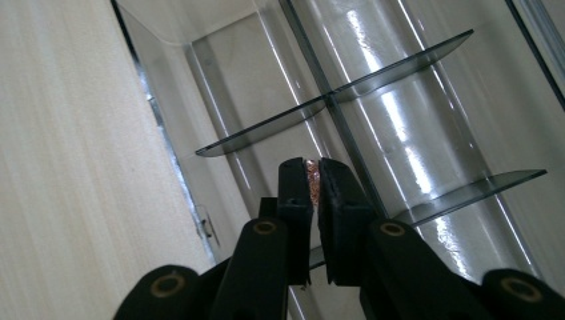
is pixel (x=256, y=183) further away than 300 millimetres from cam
No.

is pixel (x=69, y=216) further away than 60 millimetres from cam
Yes.

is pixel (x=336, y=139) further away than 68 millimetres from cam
Yes.

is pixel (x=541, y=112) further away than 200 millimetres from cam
No.

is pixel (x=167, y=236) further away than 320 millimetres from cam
No.

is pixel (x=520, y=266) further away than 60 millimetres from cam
Yes.

